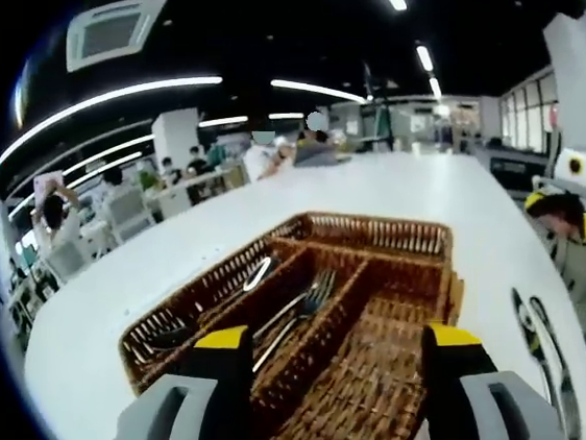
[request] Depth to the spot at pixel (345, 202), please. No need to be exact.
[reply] Approx. 56 centimeters
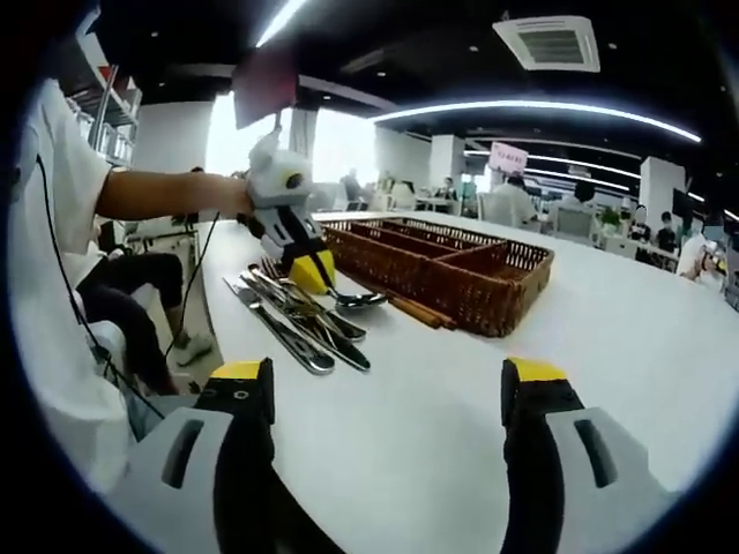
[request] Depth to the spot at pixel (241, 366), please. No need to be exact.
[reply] Approx. 9 centimeters
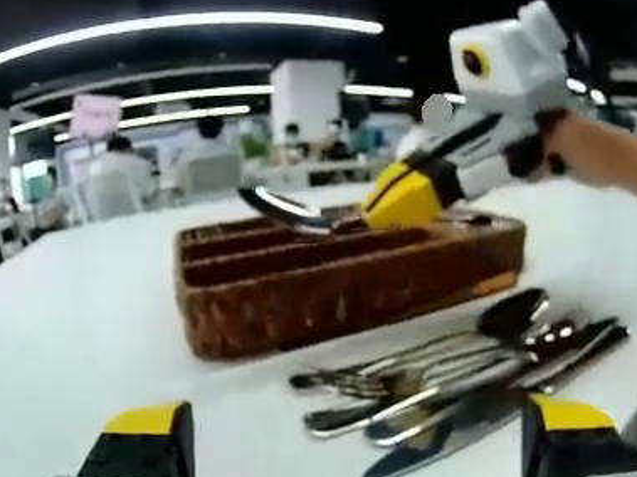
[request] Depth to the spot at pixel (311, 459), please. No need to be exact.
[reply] Approx. 14 centimeters
